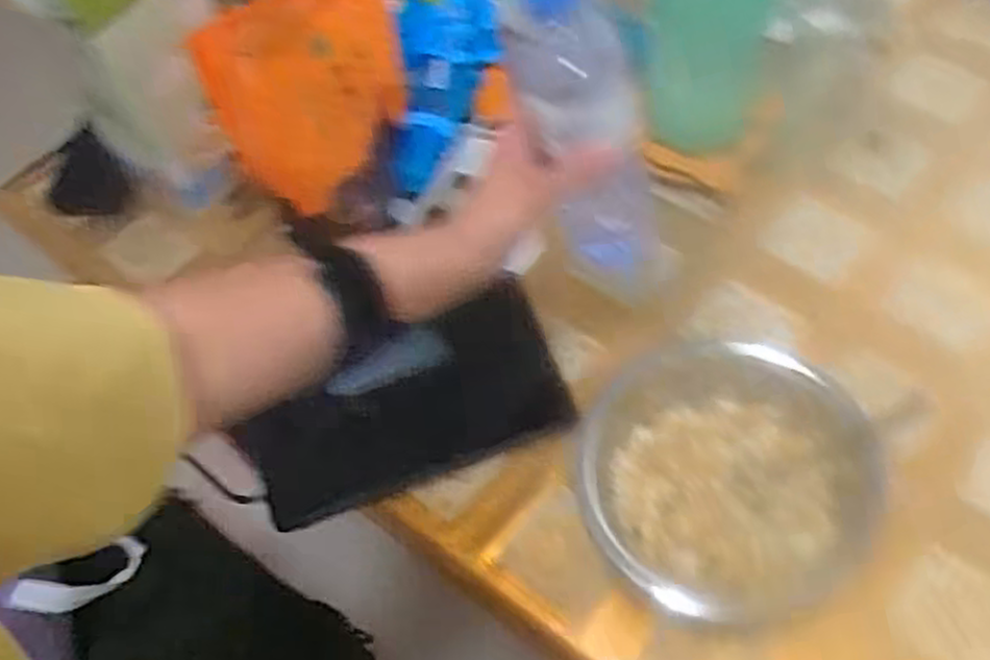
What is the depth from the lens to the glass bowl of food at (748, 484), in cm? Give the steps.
Edge pixels: (576, 484), (886, 484)
True span across the view ~ 22.2 cm
Span in pixels = 886 - 576 = 310 px
Focal length ~ 810 px
Distance = focal length * true span / span in pixels = 810 * 22.2 / 310 = 58.0 cm
